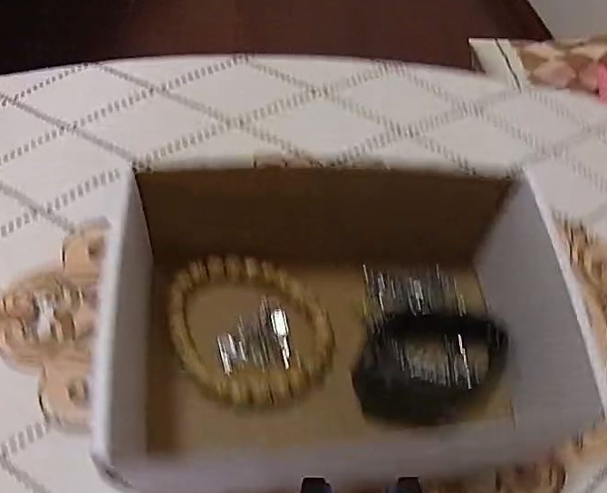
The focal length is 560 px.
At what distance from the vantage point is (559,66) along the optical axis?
803 millimetres

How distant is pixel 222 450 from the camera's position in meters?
0.221

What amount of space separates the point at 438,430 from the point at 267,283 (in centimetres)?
10.6

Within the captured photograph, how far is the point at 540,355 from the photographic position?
0.222 m

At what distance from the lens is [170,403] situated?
0.755ft

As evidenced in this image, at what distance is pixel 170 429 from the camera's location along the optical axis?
0.735 feet

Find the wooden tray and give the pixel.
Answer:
(338, 435)

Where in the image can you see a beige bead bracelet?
(252, 330)

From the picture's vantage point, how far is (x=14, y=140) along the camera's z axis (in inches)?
12.54

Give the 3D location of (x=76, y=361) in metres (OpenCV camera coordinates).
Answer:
(-0.106, 0.049, 0.239)

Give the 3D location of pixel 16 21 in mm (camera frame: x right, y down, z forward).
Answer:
(-702, -578, 1159)

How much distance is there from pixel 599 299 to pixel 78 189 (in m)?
0.306

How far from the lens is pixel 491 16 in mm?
1375

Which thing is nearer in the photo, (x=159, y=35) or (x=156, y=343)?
(x=156, y=343)

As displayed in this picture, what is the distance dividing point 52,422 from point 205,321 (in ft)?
0.279

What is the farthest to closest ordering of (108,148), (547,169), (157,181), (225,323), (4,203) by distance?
1. (547,169)
2. (108,148)
3. (4,203)
4. (225,323)
5. (157,181)

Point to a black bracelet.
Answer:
[430,367]

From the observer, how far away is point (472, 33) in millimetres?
1300
